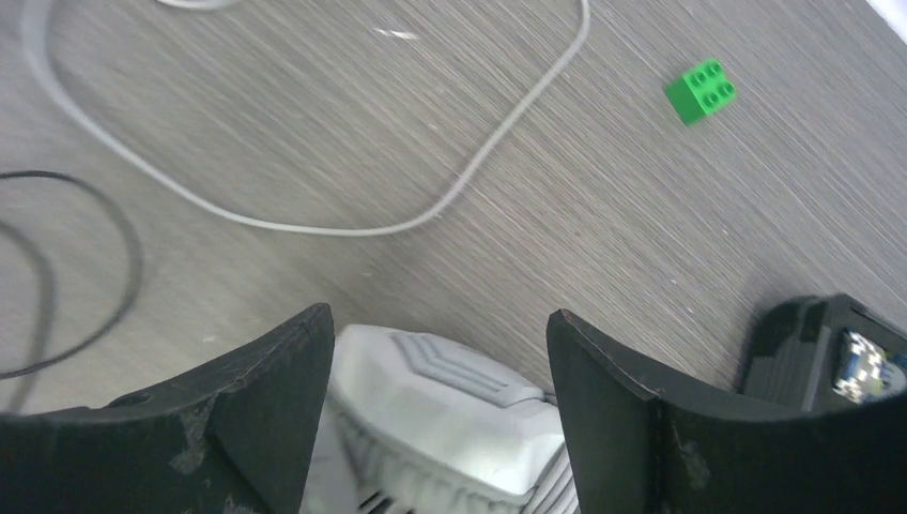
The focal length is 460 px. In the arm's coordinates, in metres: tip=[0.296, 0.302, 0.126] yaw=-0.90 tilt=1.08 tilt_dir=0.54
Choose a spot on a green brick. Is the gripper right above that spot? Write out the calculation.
Green brick: pixel (701, 91)
Going straight down, the gripper lands at: (391, 332)
Error right in the picture: about 0.201 m
Error up in the picture: about 0.161 m
Picture right, in the arm's axes = (cos(yaw), sin(yaw)) = (cos(-0.90), sin(-0.90)) = (0.622, -0.783)
Picture up, in the arm's axes = (-sin(yaw), cos(yaw)) = (0.783, 0.622)
Move = error right * picture right + error up * picture up = 0.201 * (0.622, -0.783) + 0.161 * (0.783, 0.622) = (0.251, -0.057) m
New position = tip + move = (0.296, 0.302) + (0.251, -0.057) = (0.547, 0.245) m
Distance to move = sqrt(0.251^2 + (-0.057)^2) = 0.257 m
Lined up (within 0.02 m)? 0.257 >= 0.02, so no
